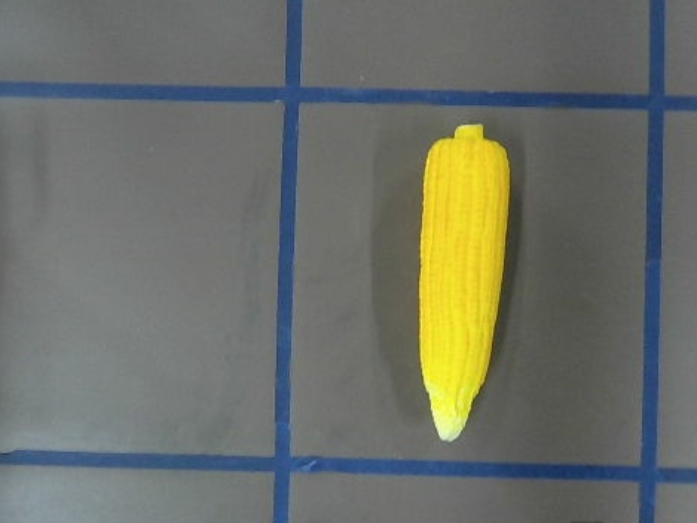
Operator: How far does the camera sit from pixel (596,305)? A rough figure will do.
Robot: Pixel (596,305) sits about 455 millimetres away.
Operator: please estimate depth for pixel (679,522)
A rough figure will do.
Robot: The camera is 452 millimetres from pixel (679,522).
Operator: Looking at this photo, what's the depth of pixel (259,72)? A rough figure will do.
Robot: Somewhere near 448 millimetres.
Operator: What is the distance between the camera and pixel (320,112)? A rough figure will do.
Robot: Approximately 449 millimetres.
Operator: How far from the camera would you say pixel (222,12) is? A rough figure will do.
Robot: Depth: 449 millimetres.
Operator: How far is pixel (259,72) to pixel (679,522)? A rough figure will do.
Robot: Roughly 397 millimetres in a straight line.
